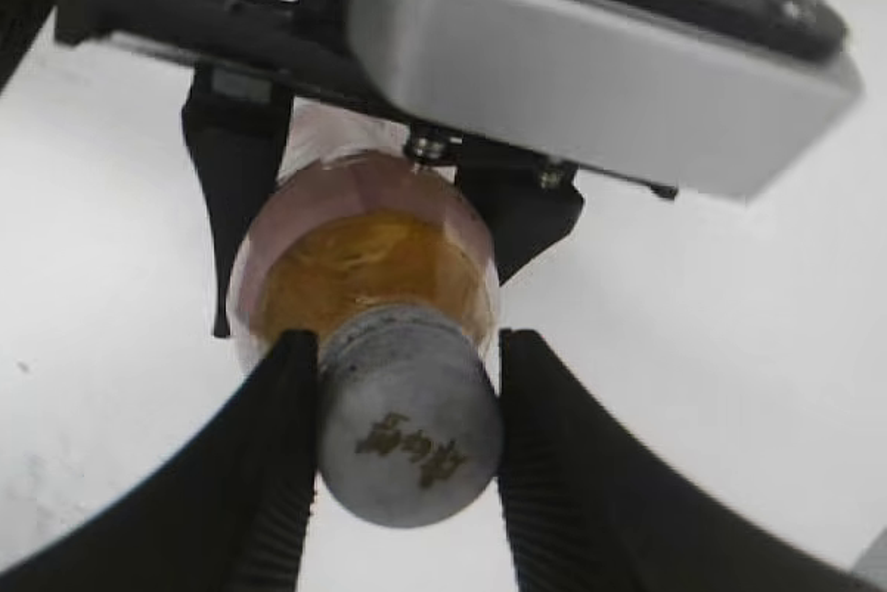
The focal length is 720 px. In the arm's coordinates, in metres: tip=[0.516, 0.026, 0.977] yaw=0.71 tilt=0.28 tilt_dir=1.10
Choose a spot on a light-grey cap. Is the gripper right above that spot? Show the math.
Light-grey cap: pixel (408, 434)
Going straight down, the gripper lands at: (411, 388)
Gap right in the image: about -0.004 m
Gap up in the image: about 0.003 m
Image right, in the arm's axes = (cos(yaw), sin(yaw)) = (cos(0.71), sin(0.71)) = (0.758, 0.652)
Image up, in the arm's axes = (-sin(yaw), cos(yaw)) = (-0.652, 0.758)
Move = gap right * image right + gap up * image up = -0.004 * (0.758, 0.652) + 0.003 * (-0.652, 0.758) = (-0.005, 0.000) m
Target = tip + move = (0.516, 0.026) + (-0.005, 0.000) = (0.511, 0.026) m
Distance to move = sqrt((-0.005)^2 + 0.000^2) = 0.005 m
Lined up (within 0.02 m)? 0.005 < 0.02, so yes
